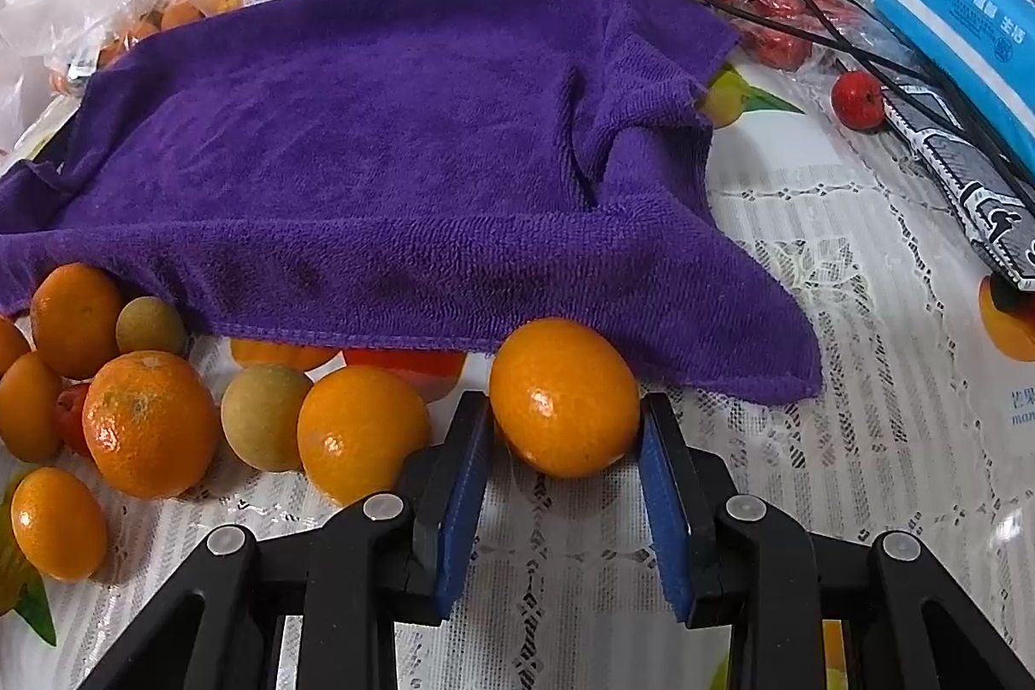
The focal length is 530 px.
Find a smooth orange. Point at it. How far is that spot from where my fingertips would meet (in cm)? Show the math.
Where the fingertips would meet: pixel (569, 421), depth ≈ 12.9 cm
Smooth orange: pixel (564, 399), depth ≈ 10.4 cm
Forward = object depth - fingertip depth = 10.4 - 12.9 = -2.5 cm
Right of the fingertips ≈ -0.1 cm
Down from the fingertips ≈ -1.2 cm
Total distance = √(forward² + right² + down²) = √((-2.5)² + (-0.1)² + (-1.2)²) = 2.8 cm
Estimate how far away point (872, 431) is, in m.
0.119
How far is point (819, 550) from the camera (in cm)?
7.0
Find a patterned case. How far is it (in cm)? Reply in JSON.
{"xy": [1008, 223], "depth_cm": 13.9}
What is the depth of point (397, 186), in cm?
18.1
